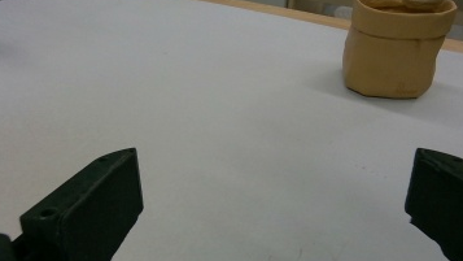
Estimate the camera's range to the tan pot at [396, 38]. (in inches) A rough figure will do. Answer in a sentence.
Seen from the camera, the tan pot at [396, 38] lies at a depth of 9in.
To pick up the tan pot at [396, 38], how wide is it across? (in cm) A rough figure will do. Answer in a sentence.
The breadth of the tan pot at [396, 38] is about 7cm.
